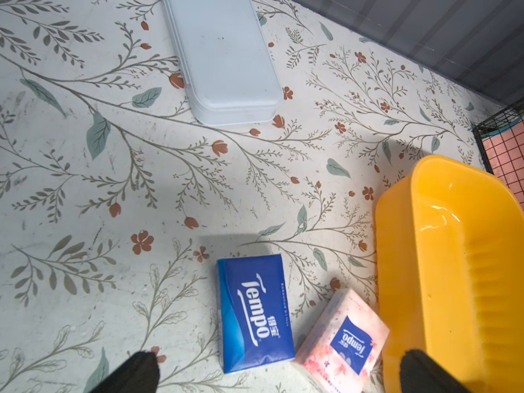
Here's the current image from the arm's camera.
The dark blue Tempo packet @ x=256, y=317 is fixed in place; which horizontal direction should the pink packet @ x=338, y=354 be shifted to reach it?
1) right
2) left
=> 2
Is the dark blue Tempo packet @ x=256, y=317 too wide to fit in the gripper, which opens to 0.03 m?
1) No
2) Yes
=> 2
Is the pink packet @ x=338, y=354 broader than 0.1 m?
1) No
2) Yes
=> 1
